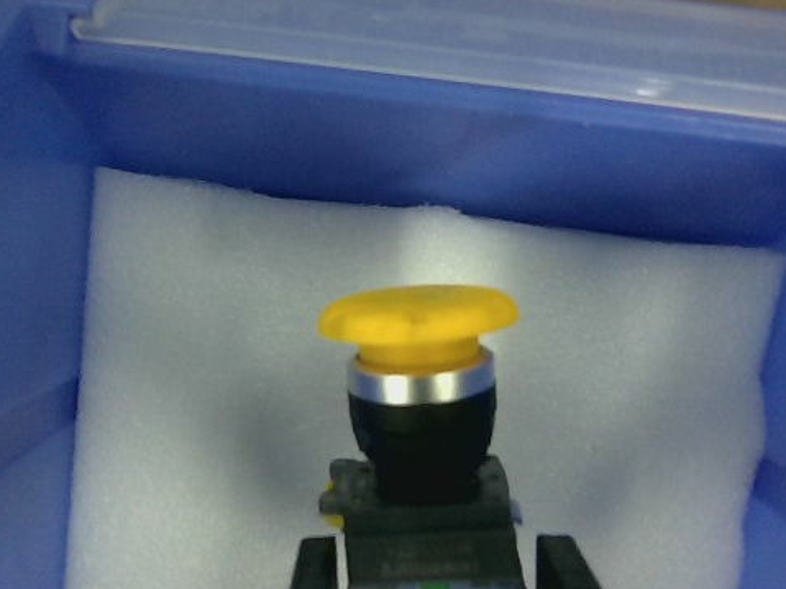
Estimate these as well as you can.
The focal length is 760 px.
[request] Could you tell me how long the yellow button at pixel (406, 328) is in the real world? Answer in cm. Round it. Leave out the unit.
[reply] 3
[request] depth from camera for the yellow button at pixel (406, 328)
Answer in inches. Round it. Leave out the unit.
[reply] 5
